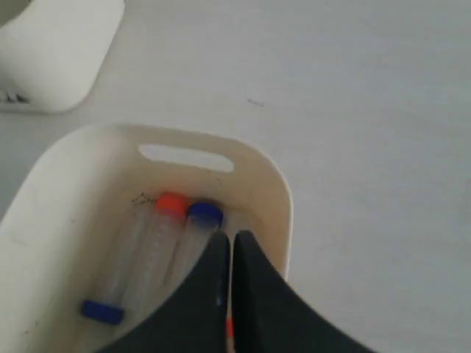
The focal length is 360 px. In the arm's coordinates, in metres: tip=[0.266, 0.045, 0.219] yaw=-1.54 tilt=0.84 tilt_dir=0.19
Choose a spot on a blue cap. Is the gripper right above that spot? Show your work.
Blue cap: pixel (204, 213)
Spot straight below the gripper: (271, 313)
Gap right in the image ≈ -0.058 m
Gap up in the image ≈ 0.085 m
Image right, in the arm's axes = (cos(yaw), sin(yaw)) = (cos(-1.54), sin(-1.54)) = (0.031, -1.000)
Image up, in the arm's axes = (-sin(yaw), cos(yaw)) = (1.000, 0.031)
Move = gap right × image right + gap up × image up = -0.058 × (0.031, -1.000) + 0.085 × (1.000, 0.031) = (0.083, 0.061) m
New position = tip + move = (0.266, 0.045) + (0.083, 0.061) = (0.349, 0.106) m
Distance to move = √(0.083² + 0.061²) = 0.103 m
Lined up (within 0.02 m)? 0.103 ≥ 0.02, so no
